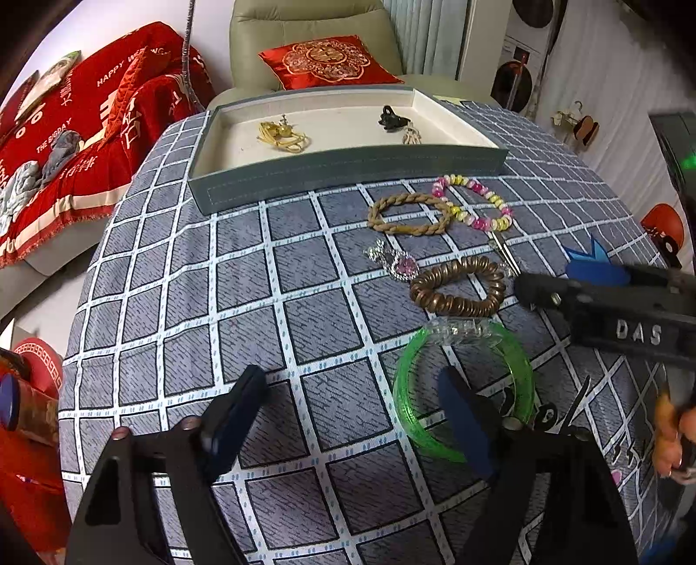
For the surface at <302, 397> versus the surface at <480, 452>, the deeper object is the surface at <302, 397>.
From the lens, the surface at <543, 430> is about 11 cm away.
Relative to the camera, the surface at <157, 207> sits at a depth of 19 cm.
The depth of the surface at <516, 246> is 18 cm.
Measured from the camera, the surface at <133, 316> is 13 cm away.
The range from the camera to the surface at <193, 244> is 17 cm.
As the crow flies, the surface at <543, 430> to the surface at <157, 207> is 34 cm.
